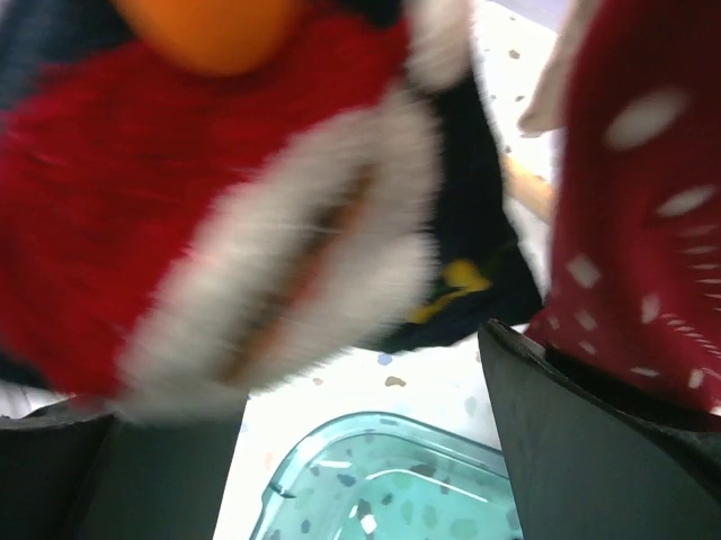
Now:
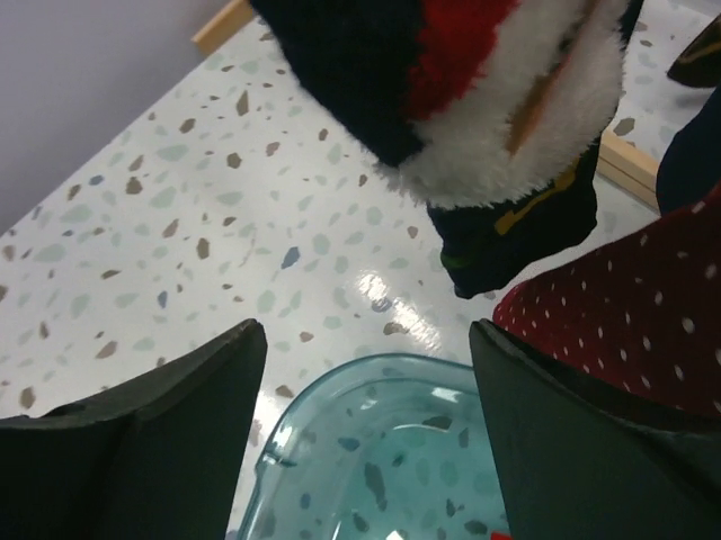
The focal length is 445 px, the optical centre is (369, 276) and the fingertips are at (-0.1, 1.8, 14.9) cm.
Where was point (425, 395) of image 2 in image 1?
[413, 446]
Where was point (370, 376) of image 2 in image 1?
[366, 427]
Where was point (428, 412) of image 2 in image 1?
[416, 459]
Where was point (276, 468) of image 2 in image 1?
[278, 498]
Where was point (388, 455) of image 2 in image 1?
[378, 493]
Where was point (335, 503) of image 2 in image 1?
[330, 530]
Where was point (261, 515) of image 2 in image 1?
[266, 535]
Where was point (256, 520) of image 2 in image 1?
[261, 538]
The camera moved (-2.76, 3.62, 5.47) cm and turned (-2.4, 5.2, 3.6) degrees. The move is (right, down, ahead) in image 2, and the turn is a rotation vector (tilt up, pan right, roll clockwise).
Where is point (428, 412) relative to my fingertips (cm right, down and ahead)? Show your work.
Match in image 1: (416, 459)
Lens distortion: small
With the camera's turn undone = (416, 459) rotated by (2.4, -5.2, -3.6) degrees = (386, 435)
Parallax in x = 386 - 428 = -42 px
Pixels from centre = 386 - 369 = 17 px
Depth = (focal length * move right - pixels from centre * move ahead) / parallax = (445 * (-2.76) - 17 * 5.47) / (-42) = (-1228.2 - 92.99) / (-42) = -1321.19 / (-42) = 31.5 cm
Right of the camera = (x - centre x) * depth / focal length = (428 - 369) * 31.5 / 445 = 4.2 cm
Down from the camera = (y - centre y) * depth / focal length = (412 - 276) * 31.5 / 445 = 9.6 cm
Offset = (right, down, depth) - fingertips = (4.2, 9.6, 31.5) - (-0.1, 1.8, 14.9) = (4.3, 7.8, 16.6) cm
Would the fingertips close on that exact spot? no
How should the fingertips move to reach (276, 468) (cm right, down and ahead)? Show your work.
Match in image 1: (278, 498)
Lens distortion: small
With the camera's turn undone = (278, 498) rotated by (2.4, -5.2, -3.6) degrees = (251, 486)
Parallax in x = 251 - 276 = -25 px
Pixels from centre = 251 - 369 = -118 px
Depth = (focal length * move right - pixels from centre * move ahead) / parallax = (445 * (-2.76) - (-118) * 5.47) / (-25) = (-1228.2 - (-645.46)) / (-25) = -582.74 / (-25) = 23.3 cm
Right of the camera = (x - centre x) * depth / focal length = (276 - 369) * 23.3 / 445 = -4.9 cm
Down from the camera = (y - centre y) * depth / focal length = (468 - 276) * 23.3 / 445 = 10.1 cm
Offset = (right, down, depth) - fingertips = (-4.9, 10.1, 23.3) - (-0.1, 1.8, 14.9) = (-4.8, 8.3, 8.4) cm
Would the fingertips close on that exact spot? no
